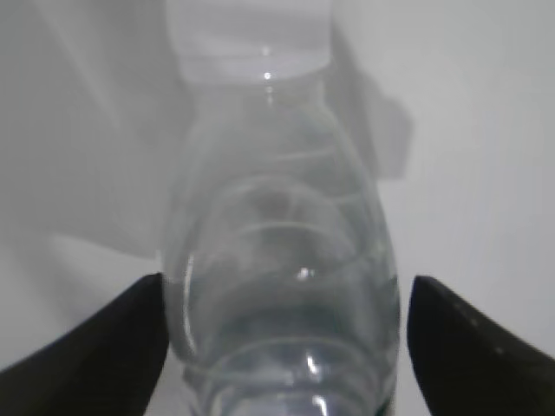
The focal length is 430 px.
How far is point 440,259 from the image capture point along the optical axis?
13.9 centimetres

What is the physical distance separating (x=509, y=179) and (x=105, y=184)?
0.12m

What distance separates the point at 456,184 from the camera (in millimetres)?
127

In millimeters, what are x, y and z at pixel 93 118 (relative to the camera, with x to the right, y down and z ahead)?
(-51, -21, 120)

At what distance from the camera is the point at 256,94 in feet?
0.38

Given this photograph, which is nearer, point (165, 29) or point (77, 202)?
point (165, 29)

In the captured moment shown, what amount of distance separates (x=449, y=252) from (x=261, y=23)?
9.1 centimetres

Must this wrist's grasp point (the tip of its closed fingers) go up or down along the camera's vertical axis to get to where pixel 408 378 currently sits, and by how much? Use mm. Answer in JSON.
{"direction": "down", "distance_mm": 39}

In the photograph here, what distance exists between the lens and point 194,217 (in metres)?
0.13

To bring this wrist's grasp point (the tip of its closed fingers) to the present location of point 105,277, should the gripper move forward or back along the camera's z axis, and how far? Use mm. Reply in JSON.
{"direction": "forward", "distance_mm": 24}

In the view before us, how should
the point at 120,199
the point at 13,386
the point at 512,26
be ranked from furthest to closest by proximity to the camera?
the point at 120,199 > the point at 512,26 > the point at 13,386

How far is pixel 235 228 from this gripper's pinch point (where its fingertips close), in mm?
29

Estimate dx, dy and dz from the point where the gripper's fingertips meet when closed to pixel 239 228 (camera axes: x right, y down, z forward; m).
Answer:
(-0.014, -0.020, 0.013)

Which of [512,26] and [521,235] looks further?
[521,235]

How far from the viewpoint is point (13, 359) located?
0.16 m

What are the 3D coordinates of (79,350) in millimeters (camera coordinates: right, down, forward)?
(-37, 29, 80)

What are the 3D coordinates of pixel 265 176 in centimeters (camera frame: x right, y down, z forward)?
(-0.4, -0.5, 12.6)

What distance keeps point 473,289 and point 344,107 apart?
0.258ft

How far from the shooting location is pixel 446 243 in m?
0.14

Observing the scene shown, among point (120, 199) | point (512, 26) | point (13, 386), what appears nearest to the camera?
point (13, 386)

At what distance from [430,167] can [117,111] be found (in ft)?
0.30

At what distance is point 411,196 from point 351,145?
0.03m

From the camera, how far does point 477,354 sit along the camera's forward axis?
0.08 metres

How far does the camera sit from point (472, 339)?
0.09 m

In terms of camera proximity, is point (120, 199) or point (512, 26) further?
point (120, 199)

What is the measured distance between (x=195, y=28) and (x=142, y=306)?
7.0 cm

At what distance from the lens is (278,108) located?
0.12 m
